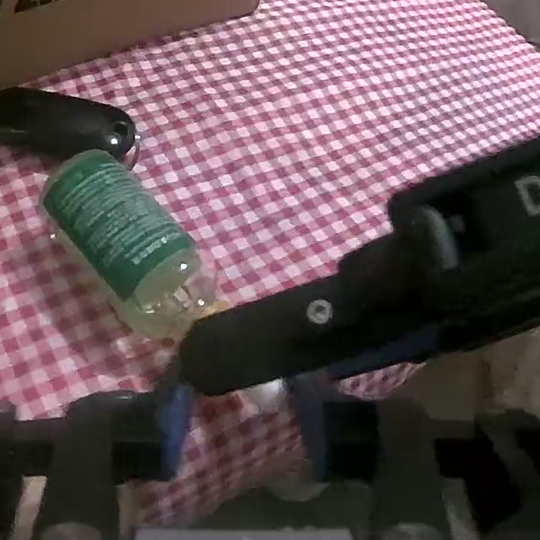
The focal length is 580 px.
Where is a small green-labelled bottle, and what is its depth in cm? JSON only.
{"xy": [136, 252], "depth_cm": 16.4}
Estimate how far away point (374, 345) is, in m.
0.115
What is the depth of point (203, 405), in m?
0.170
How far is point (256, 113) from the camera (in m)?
0.247
